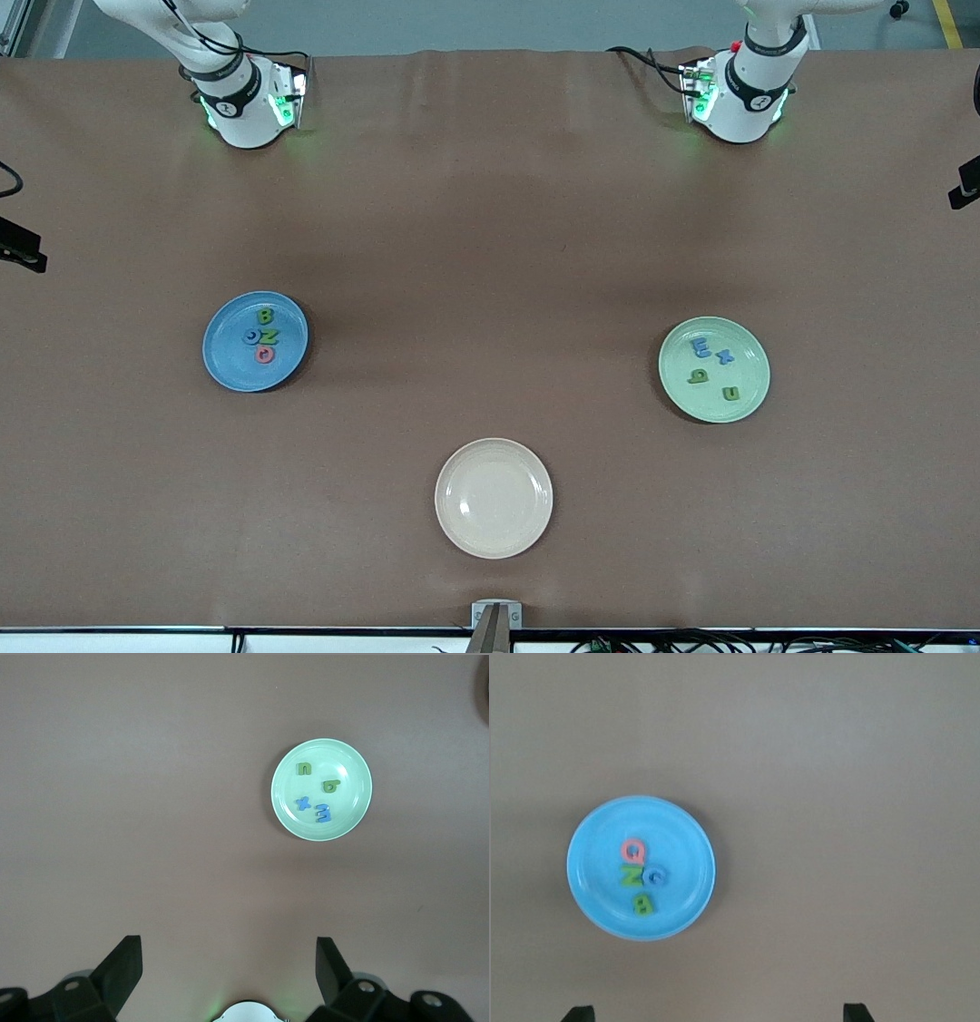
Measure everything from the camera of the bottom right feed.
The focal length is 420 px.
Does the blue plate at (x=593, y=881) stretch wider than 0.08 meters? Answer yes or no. Yes.
